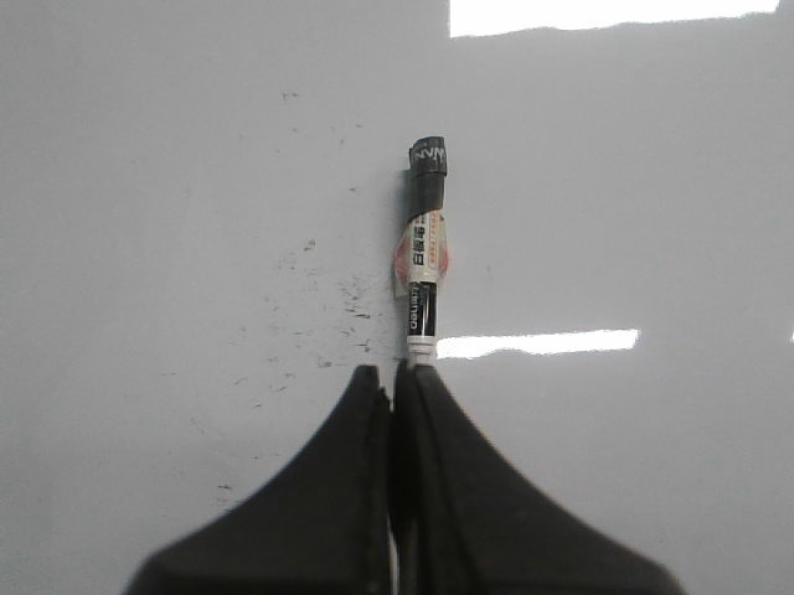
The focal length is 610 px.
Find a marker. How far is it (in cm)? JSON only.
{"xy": [419, 259], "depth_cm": 31.7}
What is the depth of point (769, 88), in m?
0.361
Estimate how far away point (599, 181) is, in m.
0.351
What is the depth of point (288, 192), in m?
0.350
